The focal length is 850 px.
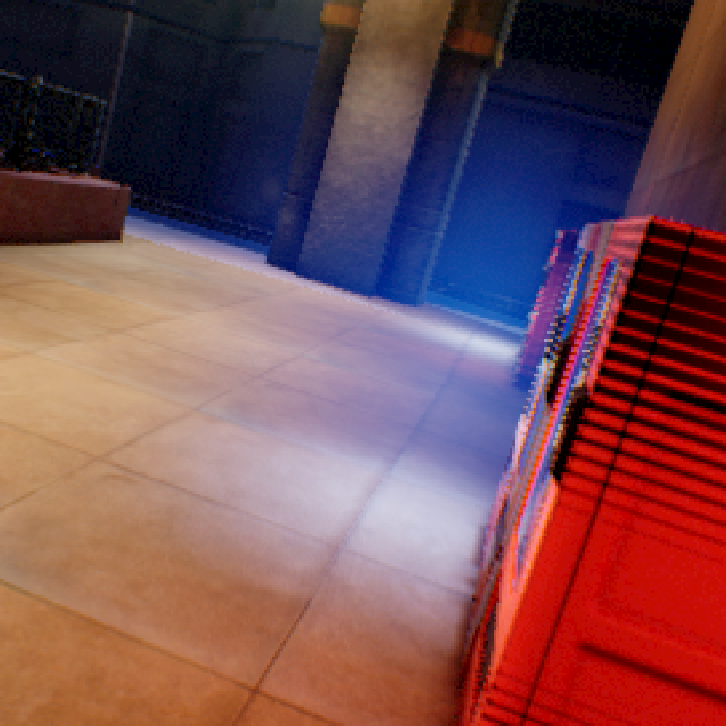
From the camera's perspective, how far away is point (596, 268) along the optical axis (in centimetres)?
339

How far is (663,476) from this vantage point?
2.35 m

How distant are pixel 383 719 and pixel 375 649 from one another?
0.49 metres

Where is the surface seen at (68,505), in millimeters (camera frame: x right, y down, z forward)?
(-1520, 727, 4249)

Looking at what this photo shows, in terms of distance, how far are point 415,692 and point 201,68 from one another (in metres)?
29.1

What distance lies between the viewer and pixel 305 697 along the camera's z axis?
10.9 ft

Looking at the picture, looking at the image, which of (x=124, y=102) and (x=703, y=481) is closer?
(x=703, y=481)

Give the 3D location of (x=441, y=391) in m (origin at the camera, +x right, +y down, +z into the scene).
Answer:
(0.81, 0.29, 9.53)

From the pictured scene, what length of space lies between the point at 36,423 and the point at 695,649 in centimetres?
408

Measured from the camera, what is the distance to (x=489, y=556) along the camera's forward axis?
428cm

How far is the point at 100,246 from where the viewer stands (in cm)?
1302

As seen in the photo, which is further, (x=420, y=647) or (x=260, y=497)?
(x=260, y=497)

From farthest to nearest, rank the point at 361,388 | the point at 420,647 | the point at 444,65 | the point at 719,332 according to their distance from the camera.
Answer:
1. the point at 444,65
2. the point at 361,388
3. the point at 420,647
4. the point at 719,332

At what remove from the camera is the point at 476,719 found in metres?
2.62

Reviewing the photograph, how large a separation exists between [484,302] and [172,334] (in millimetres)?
17187

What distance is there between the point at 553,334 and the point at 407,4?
1199 cm

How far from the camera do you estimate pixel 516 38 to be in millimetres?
25970

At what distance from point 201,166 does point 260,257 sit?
14372 millimetres

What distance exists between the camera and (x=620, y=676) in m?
2.45

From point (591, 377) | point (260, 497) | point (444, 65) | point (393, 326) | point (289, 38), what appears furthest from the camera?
point (289, 38)

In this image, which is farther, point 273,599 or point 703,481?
point 273,599

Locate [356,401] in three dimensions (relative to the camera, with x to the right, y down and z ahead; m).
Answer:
(-0.10, 0.35, 8.01)

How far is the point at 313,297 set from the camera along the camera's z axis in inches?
547
